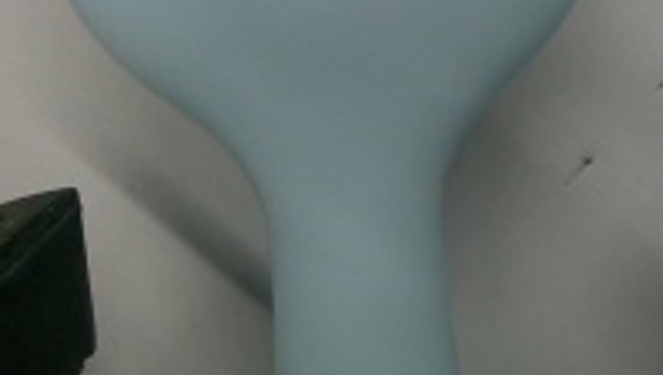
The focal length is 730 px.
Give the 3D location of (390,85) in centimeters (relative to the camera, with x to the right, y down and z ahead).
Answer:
(0.7, -1.2, 8.3)

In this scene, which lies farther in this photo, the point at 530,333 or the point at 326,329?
the point at 530,333

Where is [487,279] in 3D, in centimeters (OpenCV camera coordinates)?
(2.4, 1.4, 11.0)

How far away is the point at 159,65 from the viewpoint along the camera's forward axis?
87 millimetres

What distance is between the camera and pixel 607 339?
10.8cm

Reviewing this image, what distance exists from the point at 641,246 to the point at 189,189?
0.071 metres

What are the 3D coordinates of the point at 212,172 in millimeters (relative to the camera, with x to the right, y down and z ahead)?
(-18, -2, 116)

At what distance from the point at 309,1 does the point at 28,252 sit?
0.040 metres

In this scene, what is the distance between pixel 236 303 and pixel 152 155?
0.088ft

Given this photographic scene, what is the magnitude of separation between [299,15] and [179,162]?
0.141ft

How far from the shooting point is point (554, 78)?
4.52 inches

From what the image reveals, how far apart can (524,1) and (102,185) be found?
0.071 m

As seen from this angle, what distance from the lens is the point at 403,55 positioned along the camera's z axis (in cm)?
8.2

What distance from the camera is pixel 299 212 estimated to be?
0.085 m

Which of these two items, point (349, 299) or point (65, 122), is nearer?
point (349, 299)

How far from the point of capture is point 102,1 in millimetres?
86

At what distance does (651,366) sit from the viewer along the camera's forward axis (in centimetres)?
10.7

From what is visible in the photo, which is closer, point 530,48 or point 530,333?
point 530,48

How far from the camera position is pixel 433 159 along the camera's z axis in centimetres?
8.5

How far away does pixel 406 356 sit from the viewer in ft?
0.268
